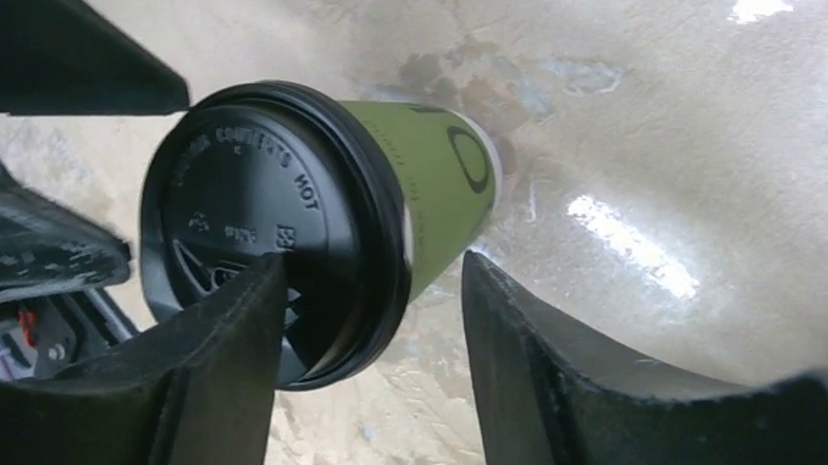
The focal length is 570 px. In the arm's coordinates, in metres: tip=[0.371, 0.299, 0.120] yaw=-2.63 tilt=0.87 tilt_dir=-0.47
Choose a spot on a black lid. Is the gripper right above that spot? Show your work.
Black lid: at (270, 169)
Where the gripper would land: (373, 264)
Error right in the picture ≈ -0.023 m
Error up in the picture ≈ 0.025 m
Picture right, in the arm's axes = (cos(yaw), sin(yaw)) = (cos(-2.63), sin(-2.63)) = (-0.872, -0.490)
Picture up, in the arm's axes = (-sin(yaw), cos(yaw)) = (0.490, -0.872)
Move = error right * picture right + error up * picture up = -0.023 * (-0.872, -0.490) + 0.025 * (0.490, -0.872) = (0.032, -0.011) m
Target = tip + move = (0.371, 0.299) + (0.032, -0.011) = (0.403, 0.288) m
Distance to move = sqrt(0.032^2 + (-0.011)^2) = 0.034 m
Lined up (within 0.02 m)? 0.034 >= 0.02, so no
